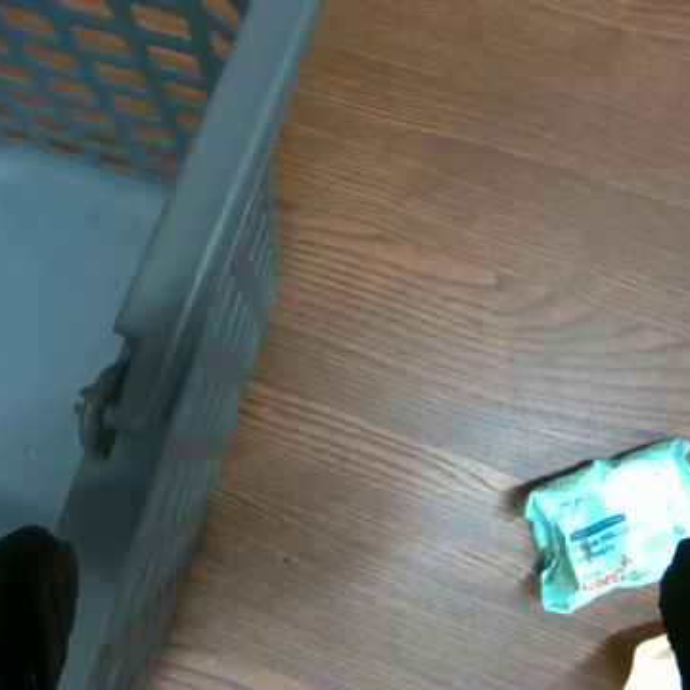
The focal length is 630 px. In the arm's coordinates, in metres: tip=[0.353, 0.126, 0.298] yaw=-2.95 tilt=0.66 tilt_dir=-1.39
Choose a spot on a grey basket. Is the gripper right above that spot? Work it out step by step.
Grey basket: at (0, 255)
Going straight down, the gripper lands at: (354, 496)
Error right in the picture ≈ -0.228 m
Error up in the picture ≈ 0.148 m
Picture right, in the arm's axes = (cos(yaw), sin(yaw)) = (cos(-2.95), sin(-2.95)) = (-0.982, -0.190)
Picture up, in the arm's axes = (-sin(yaw), cos(yaw)) = (0.190, -0.982)
Move = error right × picture right + error up × picture up = -0.228 × (-0.982, -0.190) + 0.148 × (0.190, -0.982) = (0.252, -0.102) m
New position = tip + move = (0.353, 0.126) + (0.252, -0.102) = (0.605, 0.024) m
Distance to move = √(0.252² + (-0.102)²) = 0.272 m
Lined up (within 0.02 m)? 0.272 ≥ 0.02, so no
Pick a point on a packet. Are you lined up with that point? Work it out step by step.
Packet: at (614, 514)
Going straight down, the gripper lands at: (354, 496)
Error right in the picture ≈ 0.153 m
Error up in the picture ≈ -0.008 m
Picture right, in the arm's axes = (cos(yaw), sin(yaw)) = (cos(-2.95), sin(-2.95)) = (-0.982, -0.190)
Picture up, in the arm's axes = (-sin(yaw), cos(yaw)) = (0.190, -0.982)
Move = error right × picture right + error up × picture up = 0.153 × (-0.982, -0.190) + (-0.008) × (0.190, -0.982) = (-0.152, -0.021) m
New position = tip + move = (0.353, 0.126) + (-0.152, -0.021) = (0.201, 0.105) m
Distance to move = √((-0.152)² + (-0.021)²) = 0.153 m
Lined up (within 0.02 m)? 0.153 ≥ 0.02, so no
